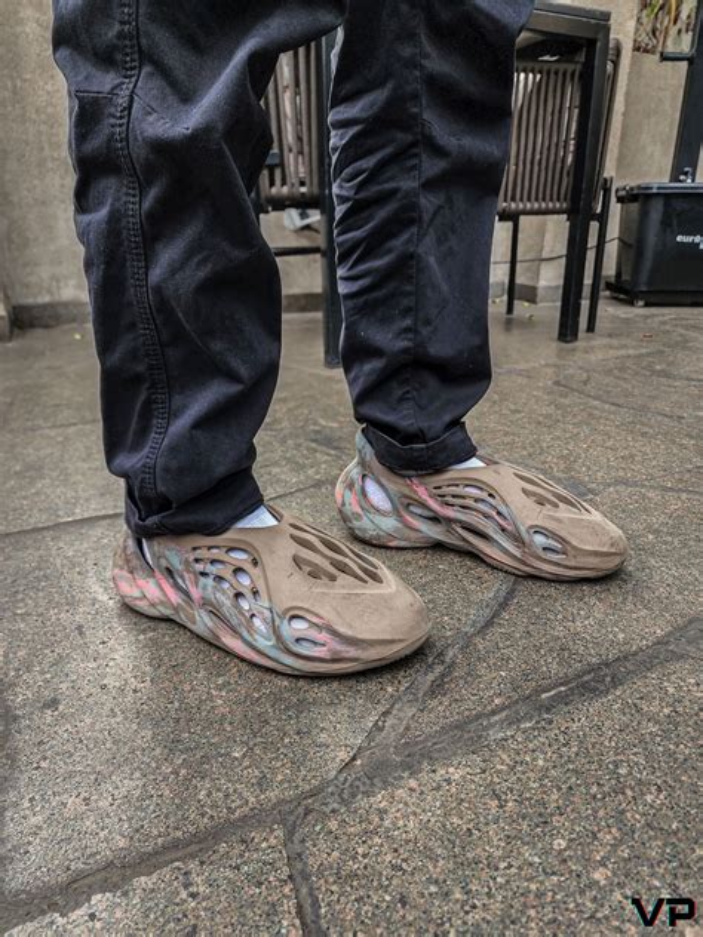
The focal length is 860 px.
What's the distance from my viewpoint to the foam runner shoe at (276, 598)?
29.2 inches
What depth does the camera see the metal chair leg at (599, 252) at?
76.7 inches
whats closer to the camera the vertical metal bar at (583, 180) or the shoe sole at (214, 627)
the shoe sole
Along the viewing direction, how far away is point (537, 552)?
32.8 inches
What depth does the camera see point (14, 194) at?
81.9 inches
